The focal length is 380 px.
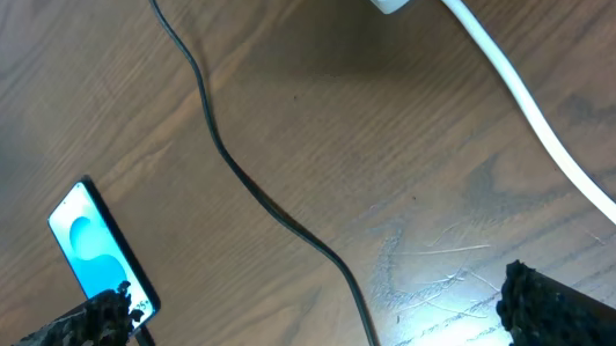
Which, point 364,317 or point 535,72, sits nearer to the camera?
point 535,72

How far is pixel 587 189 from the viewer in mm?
225

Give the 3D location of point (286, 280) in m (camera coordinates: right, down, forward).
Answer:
(-0.017, 0.086, 0.299)

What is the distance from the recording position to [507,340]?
242 mm

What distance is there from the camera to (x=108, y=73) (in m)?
0.371

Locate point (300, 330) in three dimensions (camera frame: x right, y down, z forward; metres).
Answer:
(-0.006, 0.124, 0.295)

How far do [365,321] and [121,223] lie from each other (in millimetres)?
251

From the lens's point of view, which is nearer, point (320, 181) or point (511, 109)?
point (511, 109)

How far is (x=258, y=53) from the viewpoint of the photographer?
308 mm

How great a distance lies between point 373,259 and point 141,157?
0.235 m

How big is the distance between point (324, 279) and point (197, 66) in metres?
0.209

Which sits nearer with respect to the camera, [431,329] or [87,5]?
[431,329]

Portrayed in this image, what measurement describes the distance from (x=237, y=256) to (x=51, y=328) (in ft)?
0.804

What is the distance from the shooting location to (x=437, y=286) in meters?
0.258

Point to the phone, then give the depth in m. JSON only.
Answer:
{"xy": [95, 247], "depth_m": 0.365}

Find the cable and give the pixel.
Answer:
(269,205)

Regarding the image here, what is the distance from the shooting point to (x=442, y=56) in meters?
0.256

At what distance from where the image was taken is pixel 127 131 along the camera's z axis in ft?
1.186

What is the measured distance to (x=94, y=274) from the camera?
36.7 cm
